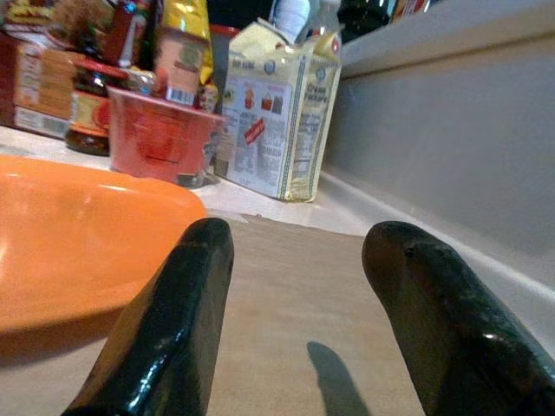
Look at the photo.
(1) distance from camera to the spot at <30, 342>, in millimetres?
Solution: roughly 104 mm
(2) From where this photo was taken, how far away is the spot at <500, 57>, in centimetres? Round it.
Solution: roughly 28 cm
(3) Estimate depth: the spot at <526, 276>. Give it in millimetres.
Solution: roughly 222 mm
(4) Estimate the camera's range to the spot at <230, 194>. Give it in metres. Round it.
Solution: roughly 0.40 m
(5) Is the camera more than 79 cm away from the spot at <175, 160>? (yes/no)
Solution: no
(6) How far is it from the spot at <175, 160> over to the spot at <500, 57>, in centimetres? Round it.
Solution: roughly 30 cm
